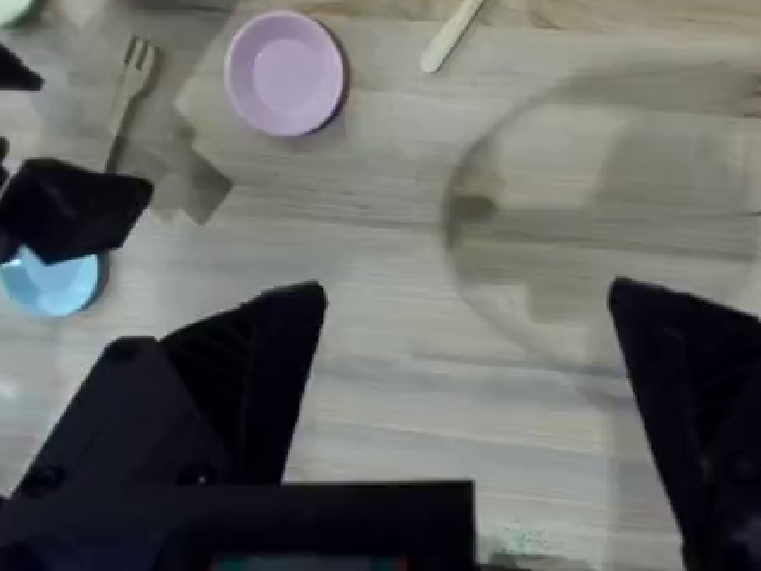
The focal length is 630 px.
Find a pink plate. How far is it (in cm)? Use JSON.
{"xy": [287, 73], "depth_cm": 41.2}
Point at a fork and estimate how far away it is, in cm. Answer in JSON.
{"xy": [140, 54], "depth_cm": 42.6}
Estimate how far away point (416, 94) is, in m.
0.41
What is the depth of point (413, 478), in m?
0.46
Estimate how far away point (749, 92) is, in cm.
39.1
